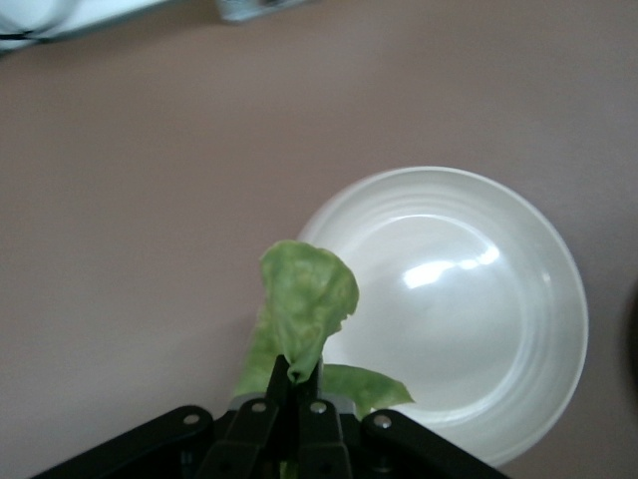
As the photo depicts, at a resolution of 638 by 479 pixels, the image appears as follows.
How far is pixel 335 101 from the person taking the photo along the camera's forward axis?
31.5 centimetres

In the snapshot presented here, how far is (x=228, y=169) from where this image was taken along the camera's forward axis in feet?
1.002

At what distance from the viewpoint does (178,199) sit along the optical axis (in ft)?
0.989

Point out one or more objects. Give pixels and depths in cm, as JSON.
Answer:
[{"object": "lettuce", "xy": [304, 310], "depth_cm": 13.5}]

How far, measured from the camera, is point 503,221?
29.0 centimetres

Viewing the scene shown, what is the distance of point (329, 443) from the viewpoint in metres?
0.093

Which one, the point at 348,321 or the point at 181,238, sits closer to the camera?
the point at 348,321

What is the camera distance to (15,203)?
1.002 ft

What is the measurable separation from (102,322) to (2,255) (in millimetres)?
99

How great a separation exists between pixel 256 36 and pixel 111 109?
0.450 feet

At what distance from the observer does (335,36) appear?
0.327m

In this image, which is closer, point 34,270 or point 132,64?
point 34,270

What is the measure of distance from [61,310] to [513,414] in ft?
1.079

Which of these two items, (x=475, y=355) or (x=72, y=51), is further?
(x=72, y=51)

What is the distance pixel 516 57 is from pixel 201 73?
10.38 inches

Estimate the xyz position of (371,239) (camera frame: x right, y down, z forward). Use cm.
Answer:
(3.6, -0.4, 28.5)

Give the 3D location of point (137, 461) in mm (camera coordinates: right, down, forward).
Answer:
(-45, 53, 93)

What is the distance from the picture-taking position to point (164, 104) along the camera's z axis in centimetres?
31.9
